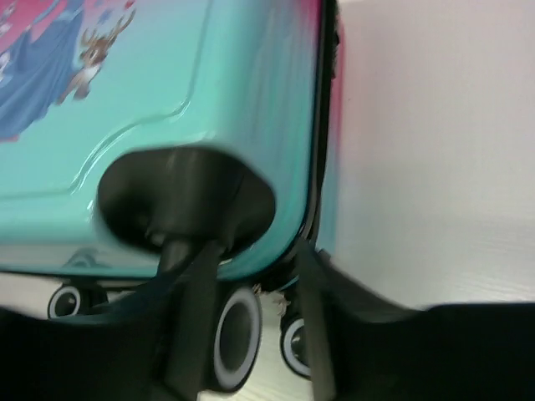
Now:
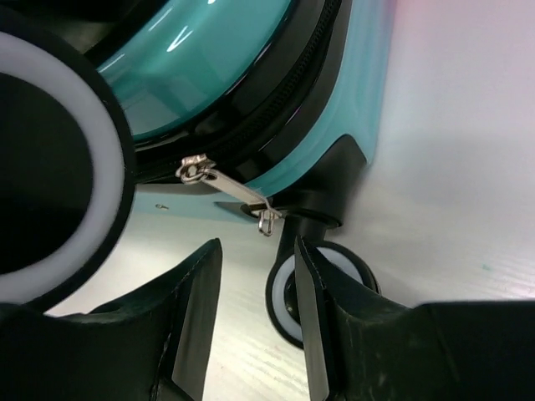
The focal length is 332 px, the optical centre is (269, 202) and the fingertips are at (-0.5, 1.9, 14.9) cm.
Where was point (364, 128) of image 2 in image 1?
[329, 242]
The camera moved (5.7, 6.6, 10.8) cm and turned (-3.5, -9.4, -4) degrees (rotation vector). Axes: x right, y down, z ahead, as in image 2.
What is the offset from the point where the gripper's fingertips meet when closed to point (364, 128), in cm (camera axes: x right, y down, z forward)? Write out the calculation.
Same point in image 1: (329, 242)
Lens distortion: small
Without the rotation = (329, 242) rotated by (3.5, 9.4, 4) degrees = (385, 229)
Shift in y = 229 - 128 = 101 px
Pixels from centre = 229 - 202 = 27 px
Depth = (focal length * move down - pixels from centre * move ahead) / shift = (332 * 6.6 - 27 * 10.8) / 101 = (2191.2 - 291.6) / 101 = 1899.6 / 101 = 18.8 cm
Right of the camera ~ 5.5 cm
Down from the camera ~ -4.3 cm
From the fingertips = (right, down, depth) - fingertips = (5.5, -4.3, 18.8) - (-0.5, 1.9, 14.9) = (6.0, -6.2, 3.9) cm
Would the fingertips close on that exact spot? no
